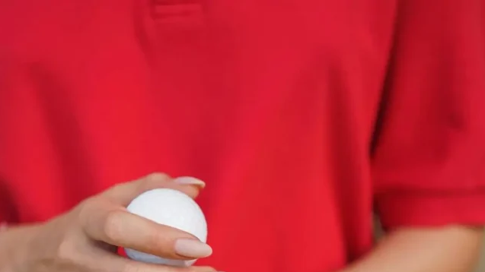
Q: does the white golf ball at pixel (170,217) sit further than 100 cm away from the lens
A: no
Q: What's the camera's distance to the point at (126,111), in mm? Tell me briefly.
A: The point at (126,111) is at a depth of 647 mm.
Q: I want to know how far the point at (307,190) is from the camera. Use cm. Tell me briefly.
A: The depth of the point at (307,190) is 67 cm.
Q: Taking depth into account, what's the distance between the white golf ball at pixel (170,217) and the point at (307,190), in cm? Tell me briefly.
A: From the white golf ball at pixel (170,217) to the point at (307,190) it is 15 cm.
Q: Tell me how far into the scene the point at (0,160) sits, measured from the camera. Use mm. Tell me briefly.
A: Seen from the camera, the point at (0,160) lies at a depth of 657 mm.
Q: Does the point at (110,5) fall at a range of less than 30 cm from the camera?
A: no
